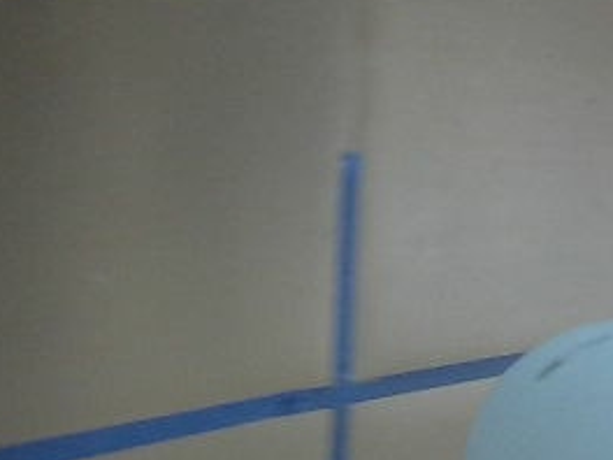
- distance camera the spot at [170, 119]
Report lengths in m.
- about 0.339 metres
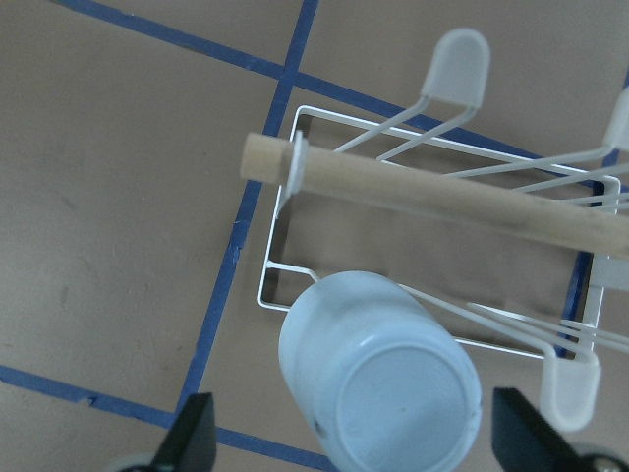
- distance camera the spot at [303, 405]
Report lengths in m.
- about 0.164 metres
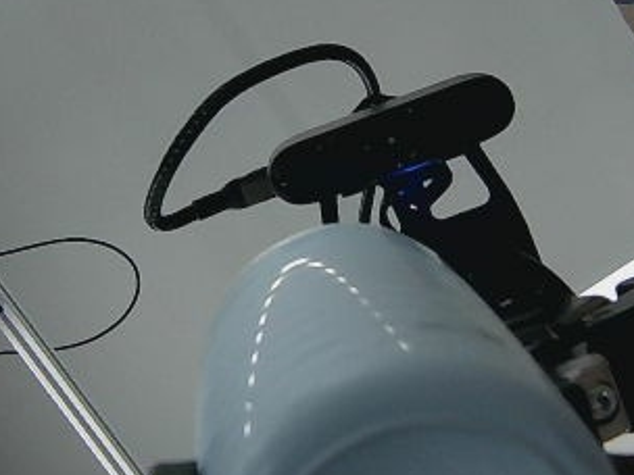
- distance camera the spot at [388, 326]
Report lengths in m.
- about 0.138 metres
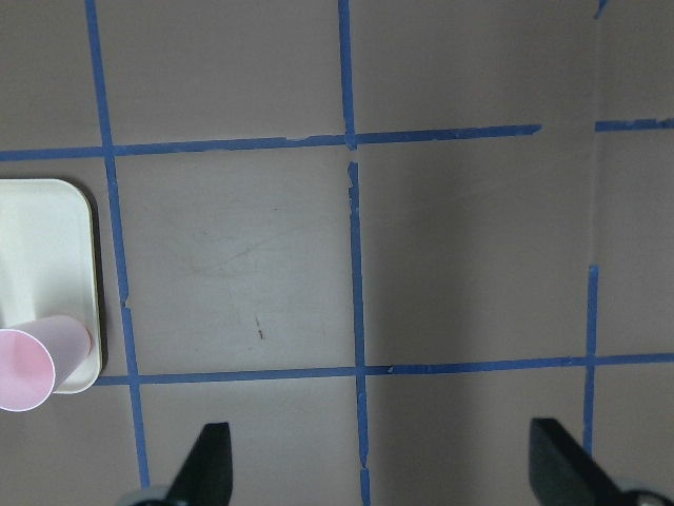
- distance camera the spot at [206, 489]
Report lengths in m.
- about 0.120 metres
